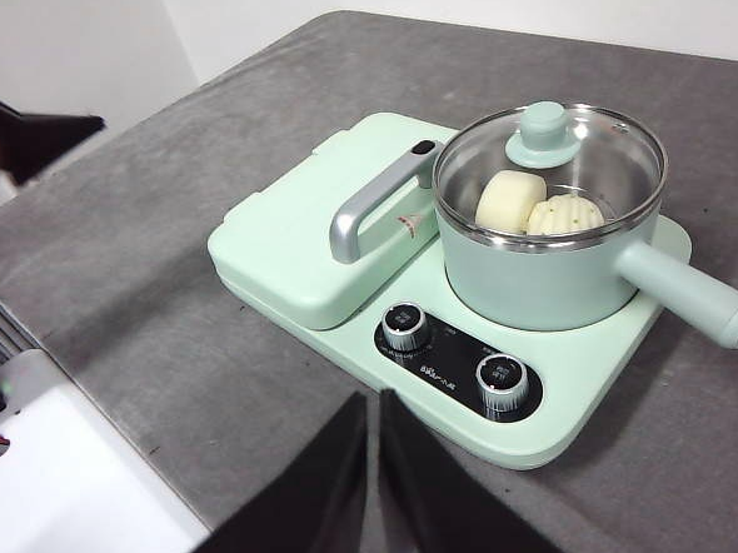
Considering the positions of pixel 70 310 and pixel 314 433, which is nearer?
pixel 314 433

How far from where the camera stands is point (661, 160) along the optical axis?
14.62 inches

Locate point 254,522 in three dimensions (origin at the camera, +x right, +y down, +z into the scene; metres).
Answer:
(-0.015, 0.032, 0.074)

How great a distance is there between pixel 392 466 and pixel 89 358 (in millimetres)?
545

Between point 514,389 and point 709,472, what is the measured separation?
14.2cm

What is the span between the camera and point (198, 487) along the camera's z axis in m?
0.44

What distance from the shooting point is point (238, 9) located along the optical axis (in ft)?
4.33

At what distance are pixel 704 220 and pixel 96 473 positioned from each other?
22.83 inches

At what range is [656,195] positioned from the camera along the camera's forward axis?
1.164 ft

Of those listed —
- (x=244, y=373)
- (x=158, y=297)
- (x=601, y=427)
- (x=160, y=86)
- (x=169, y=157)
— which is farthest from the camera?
(x=160, y=86)

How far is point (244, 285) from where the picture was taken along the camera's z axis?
0.50 m

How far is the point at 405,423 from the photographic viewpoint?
0.10 meters

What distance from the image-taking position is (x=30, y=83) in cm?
134.4

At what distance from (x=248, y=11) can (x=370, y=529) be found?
1.24 m

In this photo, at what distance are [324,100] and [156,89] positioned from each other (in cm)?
93.2

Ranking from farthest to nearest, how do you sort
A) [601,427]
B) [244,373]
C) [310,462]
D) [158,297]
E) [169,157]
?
[169,157] > [158,297] > [244,373] > [601,427] > [310,462]

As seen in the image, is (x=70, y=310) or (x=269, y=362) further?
(x=70, y=310)

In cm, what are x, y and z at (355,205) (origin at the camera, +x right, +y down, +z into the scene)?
(-1.0, -5.7, 45.0)

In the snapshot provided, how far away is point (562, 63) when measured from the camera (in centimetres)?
78.4

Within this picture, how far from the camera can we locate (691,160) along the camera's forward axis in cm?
58.7

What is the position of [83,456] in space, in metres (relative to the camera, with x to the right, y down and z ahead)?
(-0.242, 0.152, 0.482)

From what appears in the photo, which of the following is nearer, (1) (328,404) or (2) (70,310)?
(1) (328,404)

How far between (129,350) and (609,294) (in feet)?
1.45
